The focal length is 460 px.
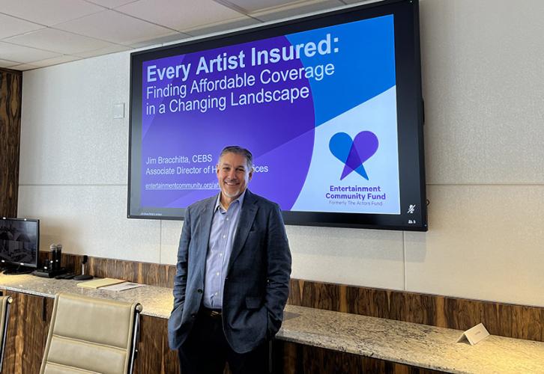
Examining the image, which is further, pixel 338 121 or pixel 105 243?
pixel 105 243

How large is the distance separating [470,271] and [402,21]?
137 centimetres

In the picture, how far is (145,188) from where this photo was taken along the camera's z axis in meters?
3.41

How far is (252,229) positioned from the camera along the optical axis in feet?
7.27

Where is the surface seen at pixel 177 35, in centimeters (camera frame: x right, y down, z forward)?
(-69, -111, 340)

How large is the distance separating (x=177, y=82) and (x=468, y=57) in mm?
1919

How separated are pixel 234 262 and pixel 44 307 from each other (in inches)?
84.9

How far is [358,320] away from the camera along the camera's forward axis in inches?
99.3

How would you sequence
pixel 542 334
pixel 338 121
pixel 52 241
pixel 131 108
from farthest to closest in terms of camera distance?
1. pixel 52 241
2. pixel 131 108
3. pixel 338 121
4. pixel 542 334

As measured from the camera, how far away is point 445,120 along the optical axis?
96.7 inches

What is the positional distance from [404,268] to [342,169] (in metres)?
0.64

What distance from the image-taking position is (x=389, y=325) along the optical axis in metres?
2.44

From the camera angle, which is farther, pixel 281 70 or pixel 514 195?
pixel 281 70

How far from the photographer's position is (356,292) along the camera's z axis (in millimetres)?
2646

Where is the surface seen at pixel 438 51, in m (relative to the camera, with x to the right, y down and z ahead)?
(0.90, -0.73, 2.49)

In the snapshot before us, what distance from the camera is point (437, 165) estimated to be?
2.48m

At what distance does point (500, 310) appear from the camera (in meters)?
2.27

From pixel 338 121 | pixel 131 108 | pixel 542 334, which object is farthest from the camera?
pixel 131 108

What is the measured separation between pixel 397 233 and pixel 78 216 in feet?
8.97

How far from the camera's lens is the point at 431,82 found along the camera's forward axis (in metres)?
2.50

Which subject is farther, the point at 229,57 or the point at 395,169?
the point at 229,57

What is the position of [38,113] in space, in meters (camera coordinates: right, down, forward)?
(-2.17, -0.69, 4.30)

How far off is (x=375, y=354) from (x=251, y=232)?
0.78 m
